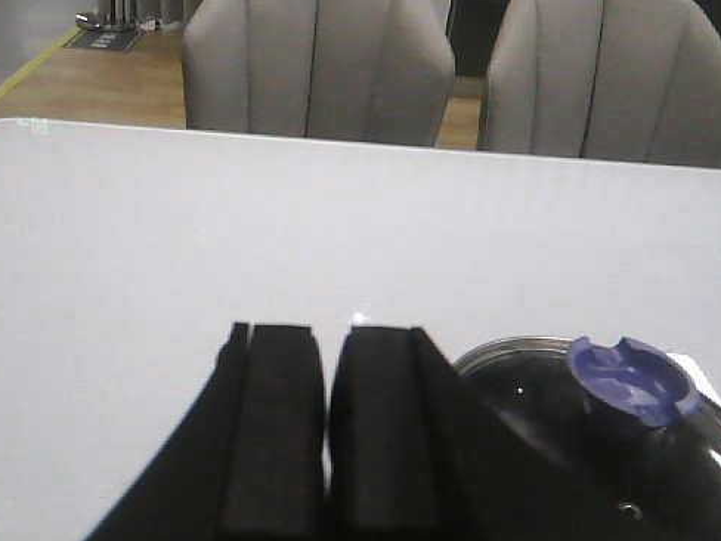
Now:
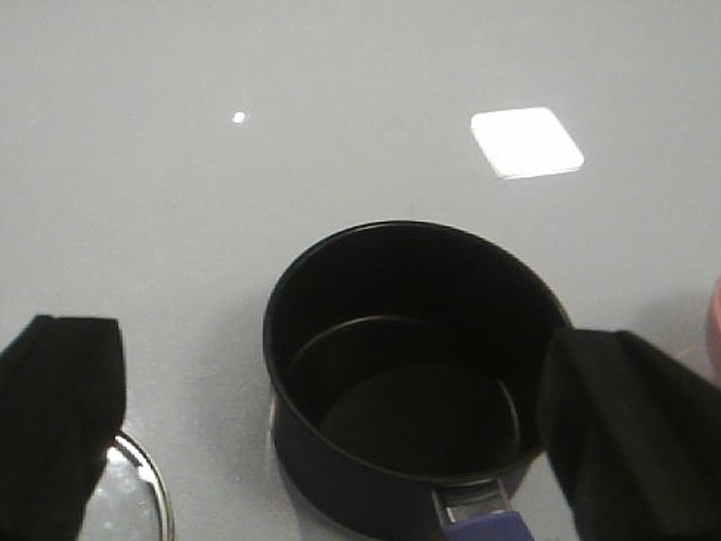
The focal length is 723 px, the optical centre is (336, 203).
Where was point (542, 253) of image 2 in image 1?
hidden
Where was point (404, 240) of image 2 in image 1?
hidden
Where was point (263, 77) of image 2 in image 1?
[427, 227]
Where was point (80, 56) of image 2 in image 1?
[266, 191]
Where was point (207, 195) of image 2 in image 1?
[370, 317]
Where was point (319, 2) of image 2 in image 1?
[482, 173]
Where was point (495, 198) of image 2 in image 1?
hidden
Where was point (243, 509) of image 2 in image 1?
out of view
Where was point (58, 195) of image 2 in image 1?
[235, 297]
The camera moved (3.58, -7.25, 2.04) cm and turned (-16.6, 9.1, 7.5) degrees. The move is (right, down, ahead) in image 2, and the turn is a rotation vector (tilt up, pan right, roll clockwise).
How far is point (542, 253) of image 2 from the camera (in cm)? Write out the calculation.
Same point in image 1: hidden, so can't triangulate
Estimated depth ≈ 55.7 cm
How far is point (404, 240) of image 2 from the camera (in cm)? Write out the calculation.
Same point in image 1: hidden, so can't triangulate
Estimated depth ≈ 44.7 cm
